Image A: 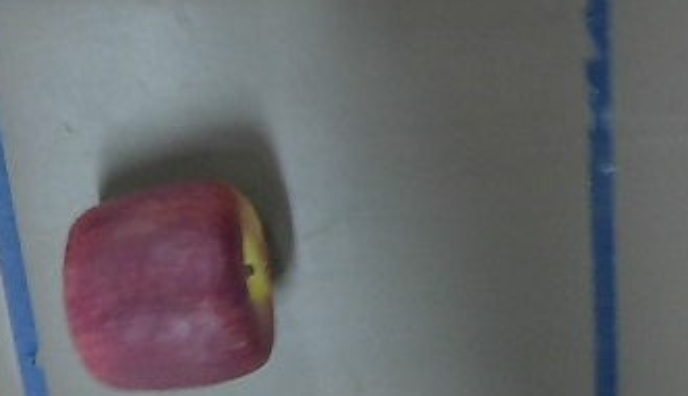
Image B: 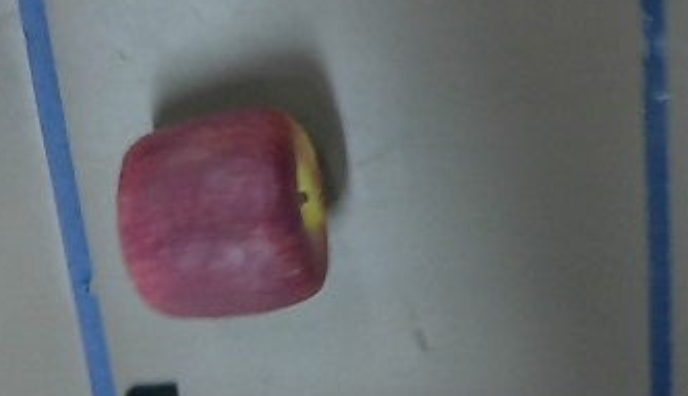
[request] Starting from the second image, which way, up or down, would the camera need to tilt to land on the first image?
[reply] up
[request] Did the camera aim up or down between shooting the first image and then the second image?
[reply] down
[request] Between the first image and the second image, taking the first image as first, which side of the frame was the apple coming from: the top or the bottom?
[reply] the bottom
